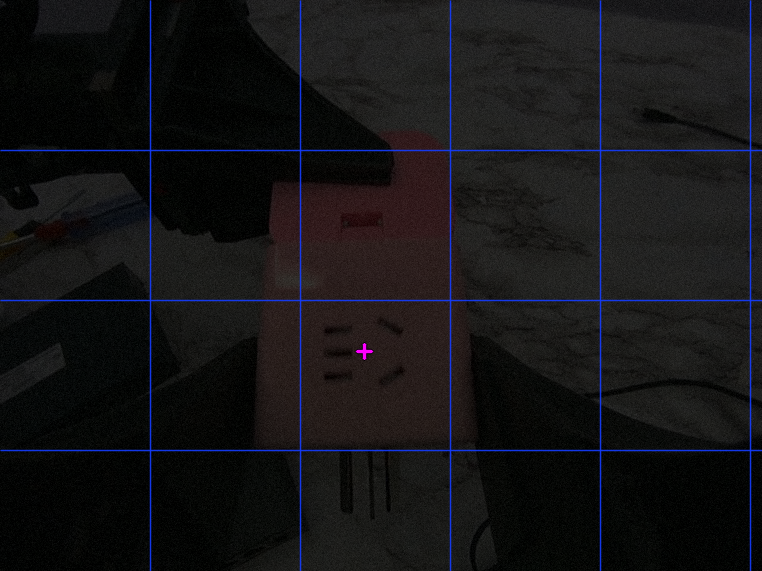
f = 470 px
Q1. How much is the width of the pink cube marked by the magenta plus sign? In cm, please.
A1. 5.8 cm

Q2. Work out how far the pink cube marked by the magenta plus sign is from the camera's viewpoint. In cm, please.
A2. 12.8 cm

